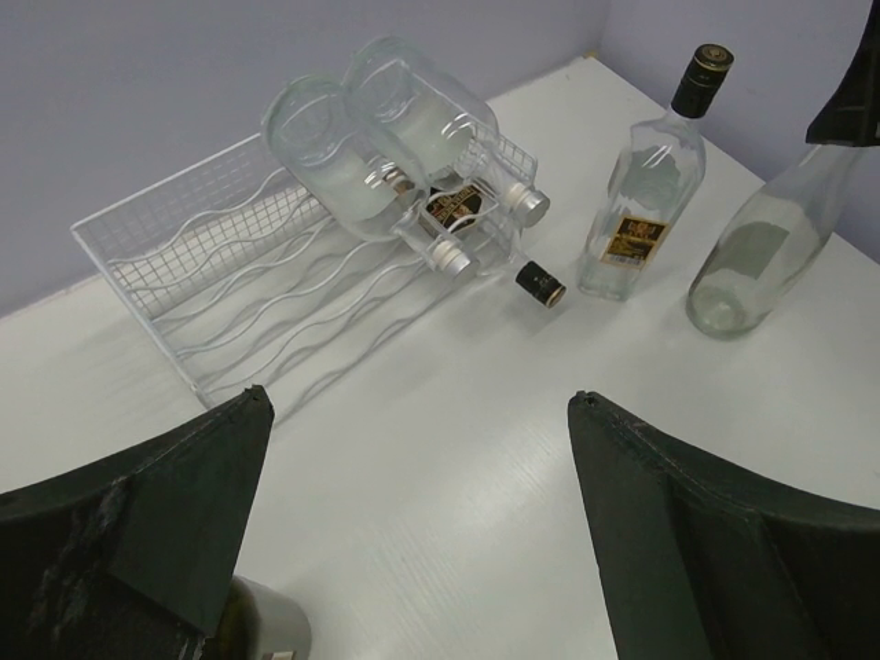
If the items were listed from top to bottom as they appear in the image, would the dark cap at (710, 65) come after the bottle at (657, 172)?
no
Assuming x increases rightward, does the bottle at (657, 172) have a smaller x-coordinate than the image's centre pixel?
no
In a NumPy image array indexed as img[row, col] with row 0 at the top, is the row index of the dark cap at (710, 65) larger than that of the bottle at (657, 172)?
no
